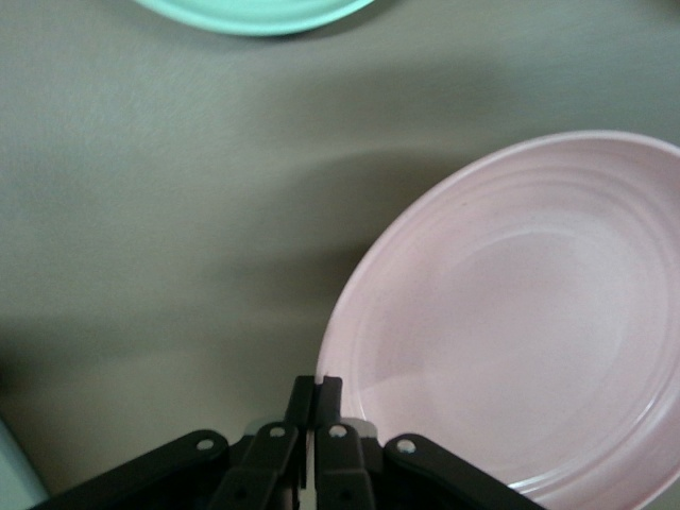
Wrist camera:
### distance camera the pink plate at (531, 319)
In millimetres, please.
185 millimetres

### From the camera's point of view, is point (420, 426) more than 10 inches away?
No

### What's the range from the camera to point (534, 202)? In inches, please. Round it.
7 inches

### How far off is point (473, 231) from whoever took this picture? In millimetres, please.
167 millimetres

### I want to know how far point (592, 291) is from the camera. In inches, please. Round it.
7 inches

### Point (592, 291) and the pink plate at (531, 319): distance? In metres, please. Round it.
0.03 metres

